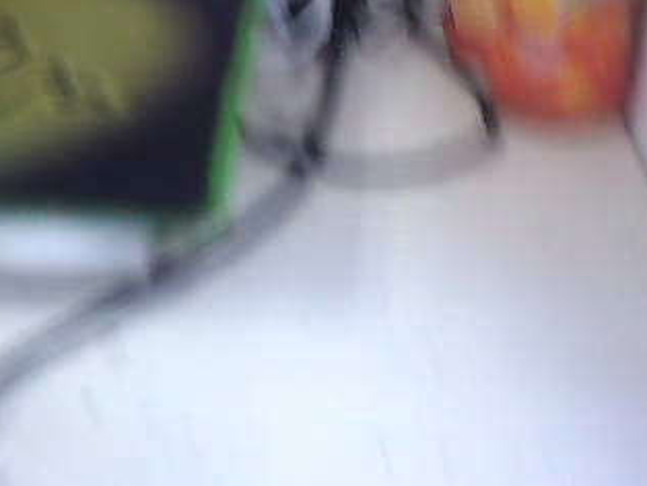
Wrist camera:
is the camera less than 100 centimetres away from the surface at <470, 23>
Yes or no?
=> Yes
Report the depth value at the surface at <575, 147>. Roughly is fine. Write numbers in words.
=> Forty-four centimetres
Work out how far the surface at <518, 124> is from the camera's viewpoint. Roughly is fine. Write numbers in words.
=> Forty-six centimetres
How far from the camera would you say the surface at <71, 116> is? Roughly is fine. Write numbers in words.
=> Thirty-three centimetres
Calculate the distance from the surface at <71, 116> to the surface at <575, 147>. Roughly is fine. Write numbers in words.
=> Twenty-four centimetres
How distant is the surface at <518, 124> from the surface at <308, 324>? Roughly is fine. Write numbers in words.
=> Eighteen centimetres
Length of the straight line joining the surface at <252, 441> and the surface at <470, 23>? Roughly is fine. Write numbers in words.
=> Twenty-eight centimetres
